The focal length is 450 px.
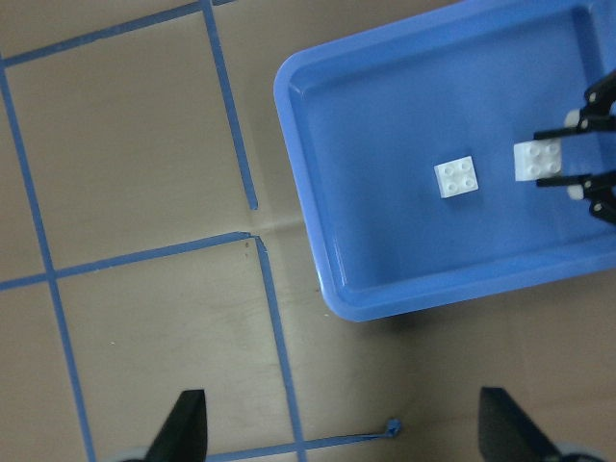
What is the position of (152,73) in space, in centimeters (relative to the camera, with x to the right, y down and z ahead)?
(-16.7, -16.9, 47.2)

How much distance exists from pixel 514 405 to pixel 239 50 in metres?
0.43

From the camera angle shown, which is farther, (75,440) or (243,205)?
(75,440)

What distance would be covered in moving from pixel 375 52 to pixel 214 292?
0.971 feet

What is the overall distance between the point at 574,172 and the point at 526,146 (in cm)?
7.8

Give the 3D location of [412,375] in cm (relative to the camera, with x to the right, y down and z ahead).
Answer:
(10.7, 15.0, 47.0)

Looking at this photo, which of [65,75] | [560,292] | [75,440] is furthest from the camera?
[75,440]

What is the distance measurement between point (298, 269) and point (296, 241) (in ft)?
0.10

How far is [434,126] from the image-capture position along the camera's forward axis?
446 millimetres

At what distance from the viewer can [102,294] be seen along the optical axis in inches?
19.57

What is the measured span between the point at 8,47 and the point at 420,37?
0.44 metres

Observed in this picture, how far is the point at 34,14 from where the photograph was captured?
1.573 feet

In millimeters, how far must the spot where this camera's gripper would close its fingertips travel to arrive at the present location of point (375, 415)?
350

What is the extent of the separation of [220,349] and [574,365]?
0.37m

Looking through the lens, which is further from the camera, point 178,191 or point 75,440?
point 75,440

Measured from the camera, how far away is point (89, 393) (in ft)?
1.67

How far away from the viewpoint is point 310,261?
1.545 ft

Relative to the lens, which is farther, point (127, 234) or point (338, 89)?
point (127, 234)

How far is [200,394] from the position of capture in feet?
0.46

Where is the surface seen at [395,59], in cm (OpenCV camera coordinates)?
(8.4, -17.3, 44.3)

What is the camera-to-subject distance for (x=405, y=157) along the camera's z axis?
45.2 centimetres

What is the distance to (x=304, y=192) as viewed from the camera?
433 millimetres

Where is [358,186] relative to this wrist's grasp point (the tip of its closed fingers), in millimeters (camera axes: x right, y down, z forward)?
(37, -106, 298)

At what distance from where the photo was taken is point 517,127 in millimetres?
438

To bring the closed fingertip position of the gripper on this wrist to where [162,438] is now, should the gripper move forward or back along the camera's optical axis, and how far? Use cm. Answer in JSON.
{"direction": "back", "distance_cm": 4.6}

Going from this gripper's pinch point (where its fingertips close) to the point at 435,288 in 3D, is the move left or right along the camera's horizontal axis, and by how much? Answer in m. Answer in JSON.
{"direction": "right", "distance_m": 0.110}

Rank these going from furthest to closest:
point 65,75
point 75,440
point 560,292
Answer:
point 75,440 → point 65,75 → point 560,292
